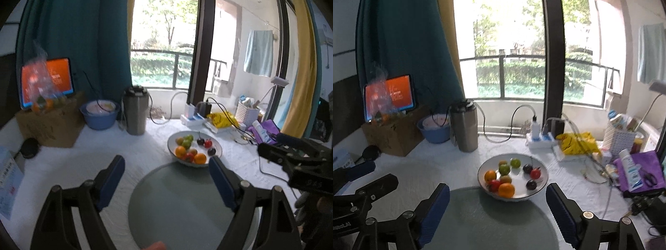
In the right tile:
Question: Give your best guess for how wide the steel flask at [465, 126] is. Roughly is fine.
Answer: Approx. 89 millimeters.

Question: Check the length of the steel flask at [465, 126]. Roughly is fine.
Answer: Approx. 176 millimeters.

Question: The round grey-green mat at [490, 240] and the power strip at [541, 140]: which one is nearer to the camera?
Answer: The round grey-green mat.

